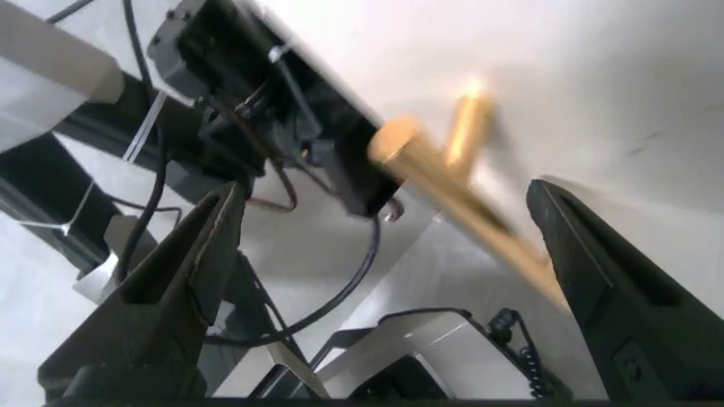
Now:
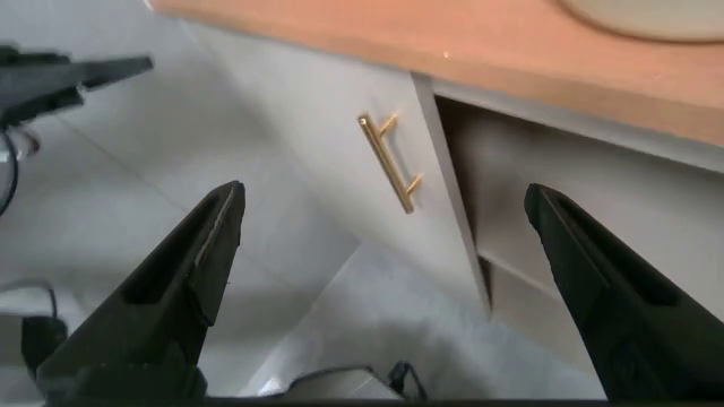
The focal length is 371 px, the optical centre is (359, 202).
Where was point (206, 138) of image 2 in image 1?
out of view
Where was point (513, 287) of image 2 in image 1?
out of view
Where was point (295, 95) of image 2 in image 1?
out of view
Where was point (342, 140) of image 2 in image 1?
out of view
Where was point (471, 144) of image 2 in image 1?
out of view
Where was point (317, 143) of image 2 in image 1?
out of view
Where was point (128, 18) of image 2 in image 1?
out of view
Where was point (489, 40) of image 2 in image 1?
out of view
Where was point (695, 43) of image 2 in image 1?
out of view
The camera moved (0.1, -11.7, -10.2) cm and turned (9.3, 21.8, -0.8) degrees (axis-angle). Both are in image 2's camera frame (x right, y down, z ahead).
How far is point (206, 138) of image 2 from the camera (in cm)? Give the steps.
Same point in image 1: out of view, so can't triangulate
Depth ≈ 62.0 cm
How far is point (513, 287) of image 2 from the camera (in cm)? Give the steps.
Same point in image 1: out of view, so can't triangulate
Depth ≈ 73.0 cm
